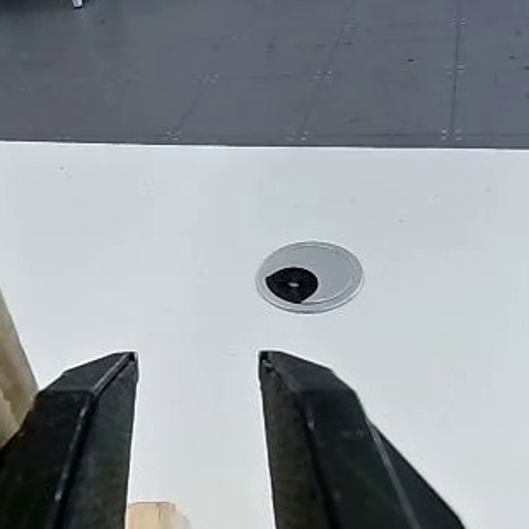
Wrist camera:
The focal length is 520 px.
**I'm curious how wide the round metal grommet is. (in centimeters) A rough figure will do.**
6 centimeters or so.

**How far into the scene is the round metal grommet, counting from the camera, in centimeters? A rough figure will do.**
Close to 29 centimeters.

